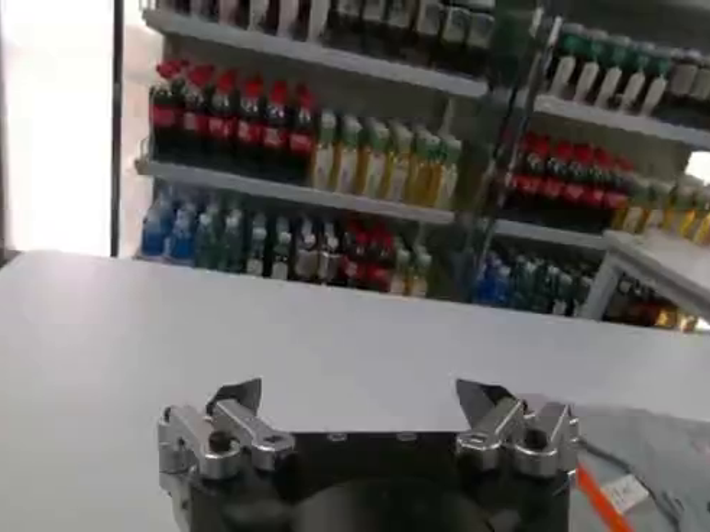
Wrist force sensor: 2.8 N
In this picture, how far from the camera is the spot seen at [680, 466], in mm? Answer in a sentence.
The distance between the lens and the spot seen at [680, 466] is 433 mm.
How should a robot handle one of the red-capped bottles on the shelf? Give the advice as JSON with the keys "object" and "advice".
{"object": "red-capped bottle", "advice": "Grip it gently around the body, keep it upright and avoid knocking the bottles next to it."}
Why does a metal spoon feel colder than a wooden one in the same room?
Metal conducts heat away from your hand faster than wood does.
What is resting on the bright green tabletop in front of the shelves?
The tabletop is white, not green.
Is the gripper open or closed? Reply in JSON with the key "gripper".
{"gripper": "open"}
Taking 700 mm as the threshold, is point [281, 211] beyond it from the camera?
Yes
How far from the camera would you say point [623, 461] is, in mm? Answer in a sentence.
Looking through the camera, point [623, 461] is about 419 mm away.
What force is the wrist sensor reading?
The wrist force sensor reads 2.8 N.
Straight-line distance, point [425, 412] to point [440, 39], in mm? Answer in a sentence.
The actual distance between point [425, 412] and point [440, 39] is close to 1130 mm.
